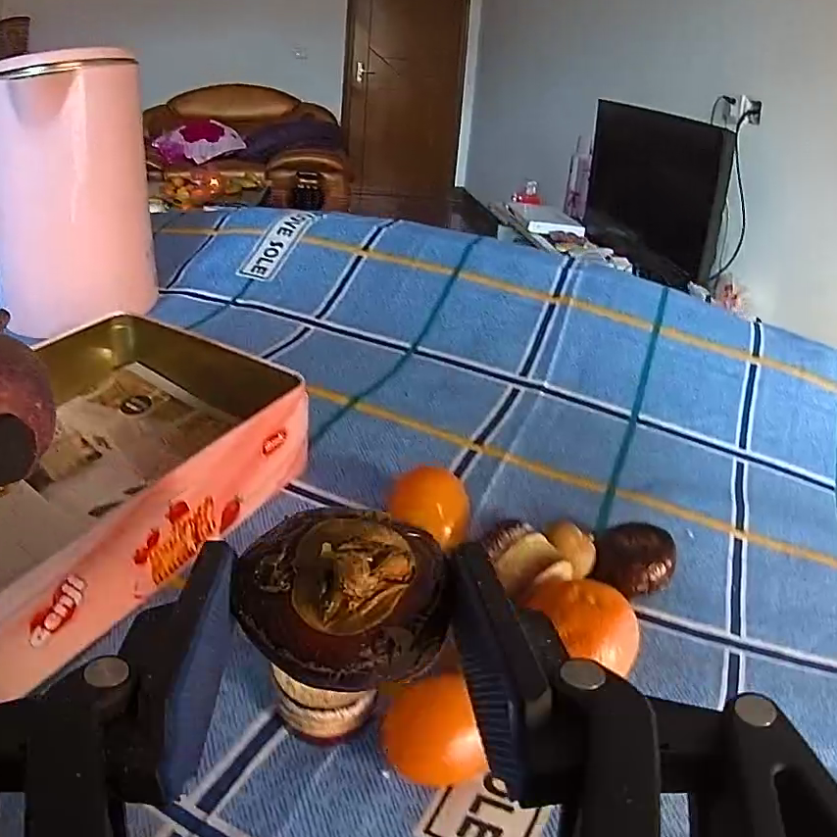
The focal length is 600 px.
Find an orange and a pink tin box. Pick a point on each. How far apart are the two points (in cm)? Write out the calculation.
Orange: at (426, 498), depth: about 24.7 cm
Pink tin box: at (181, 431), depth: about 32.3 cm
Difference across the image: about 12.5 cm
Depth difference = 32.3 - 24.7 = 7.6 cm
Distance = sqrt(difference across the image^2 + depth difference^2) = sqrt(12.5^2 + 7.6^2) = 14.6 cm
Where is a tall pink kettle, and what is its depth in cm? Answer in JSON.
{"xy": [67, 153], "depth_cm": 36.6}
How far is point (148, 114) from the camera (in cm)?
359.1
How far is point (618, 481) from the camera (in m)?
0.300
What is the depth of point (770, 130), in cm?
118.7
